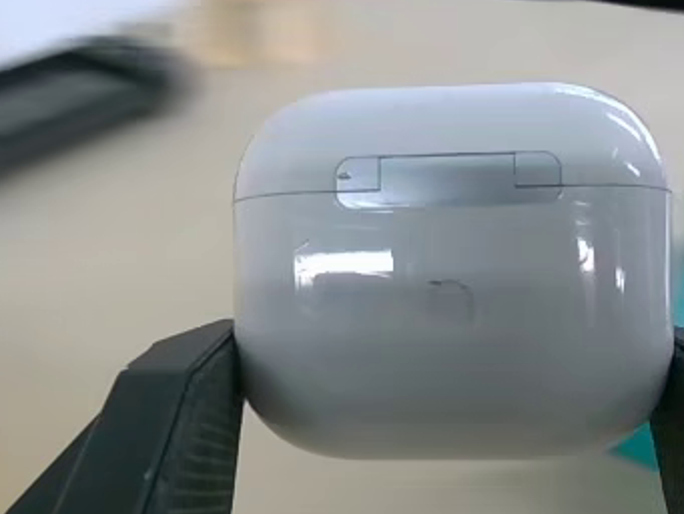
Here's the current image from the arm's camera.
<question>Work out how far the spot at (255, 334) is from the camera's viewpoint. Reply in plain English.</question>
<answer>I'd say 9.4 cm.</answer>
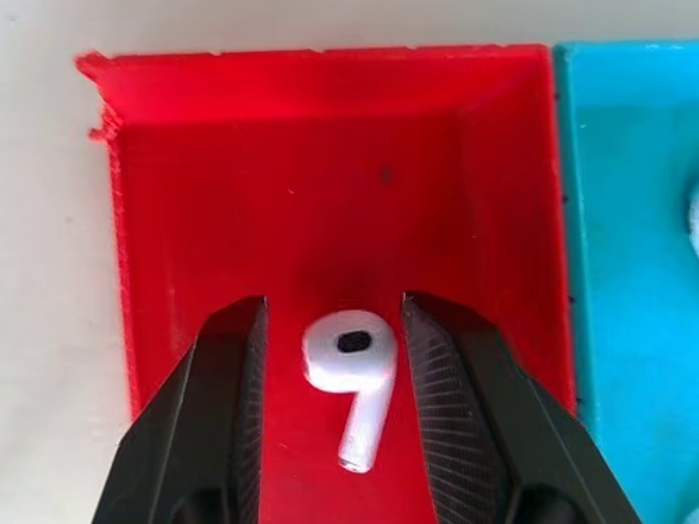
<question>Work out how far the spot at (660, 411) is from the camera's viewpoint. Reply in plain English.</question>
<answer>I'd say 14.3 cm.</answer>
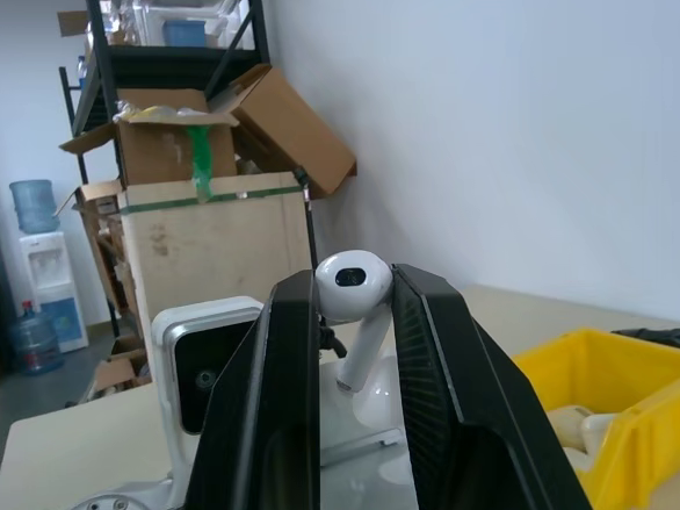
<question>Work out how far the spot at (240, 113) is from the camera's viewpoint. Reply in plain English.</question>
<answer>I'd say 103.4 cm.</answer>
